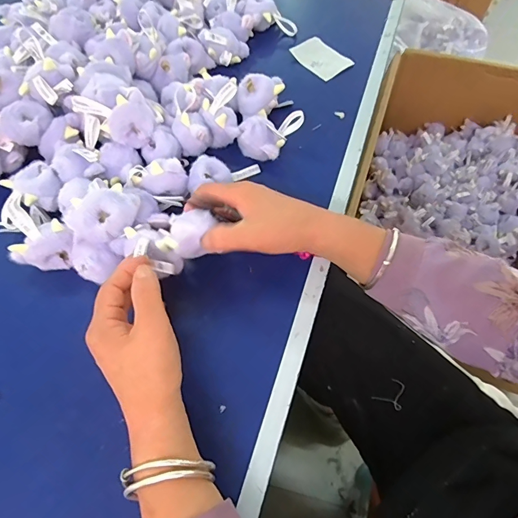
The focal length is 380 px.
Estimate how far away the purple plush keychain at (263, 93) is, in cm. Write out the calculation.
Edge pixels: (237, 88), (284, 88)
Real span ≈ 6.4 cm
Span in the image = 284 − 237 = 47 px
Depth = focal length × real span / span in the image = 380 × 6.4 / 47 = 51.7 cm
